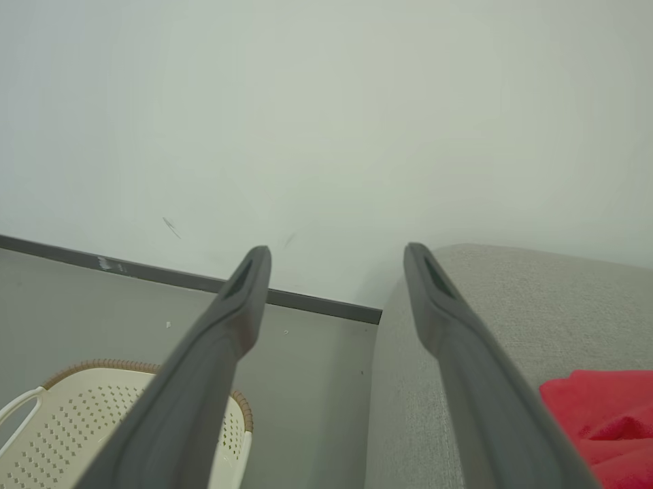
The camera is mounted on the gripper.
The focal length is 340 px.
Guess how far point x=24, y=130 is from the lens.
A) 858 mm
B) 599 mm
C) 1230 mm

B

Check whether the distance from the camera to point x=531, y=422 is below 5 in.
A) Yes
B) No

A

